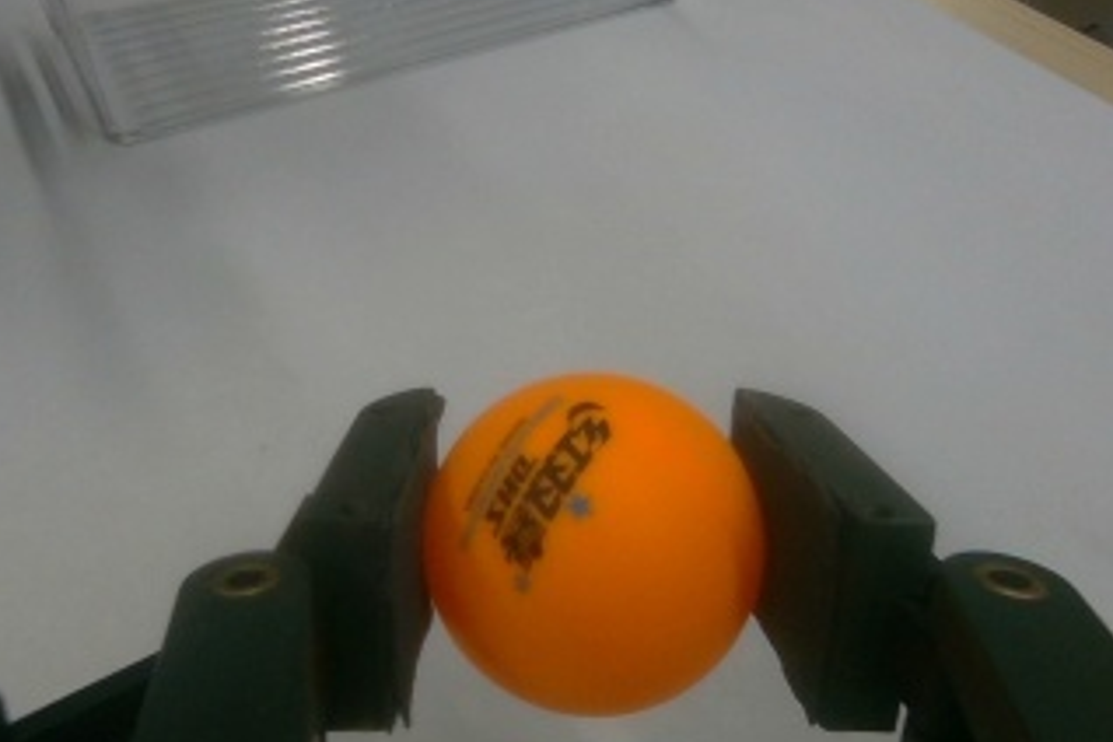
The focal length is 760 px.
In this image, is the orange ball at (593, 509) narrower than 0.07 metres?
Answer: Yes
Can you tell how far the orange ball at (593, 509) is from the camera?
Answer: About 7.4 centimetres
